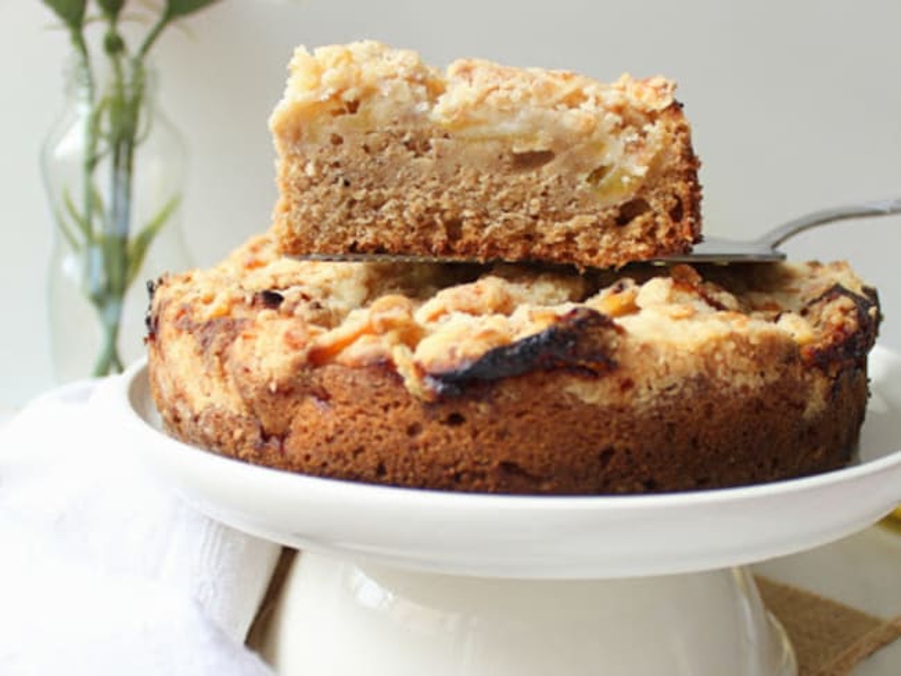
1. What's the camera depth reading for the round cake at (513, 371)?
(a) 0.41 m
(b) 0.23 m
a
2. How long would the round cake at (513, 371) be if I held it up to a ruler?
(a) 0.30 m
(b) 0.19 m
b
